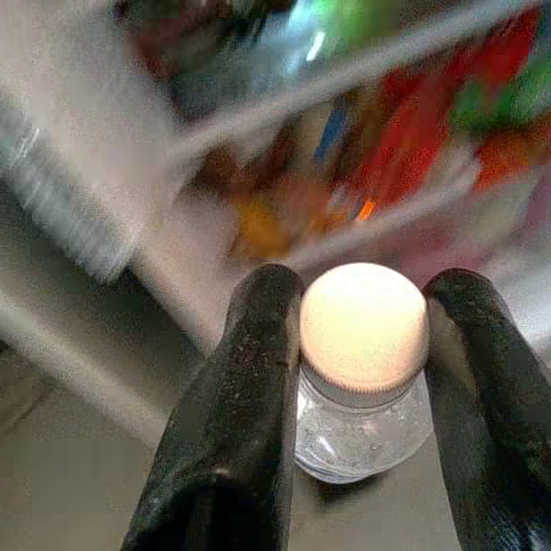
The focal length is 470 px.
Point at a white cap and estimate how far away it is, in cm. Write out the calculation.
Position in the image: (363, 310)
Endpoints: (363, 263), (363, 406)
Span in the image = 406 − 263 = 143 px
Physical span ≈ 2.8 cm
Distance from the camera = focal length × physical span / span in the image = 470 × 2.8 / 143 = 9.2 cm
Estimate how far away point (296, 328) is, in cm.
8.4
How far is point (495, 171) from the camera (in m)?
0.41
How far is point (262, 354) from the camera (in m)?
0.07
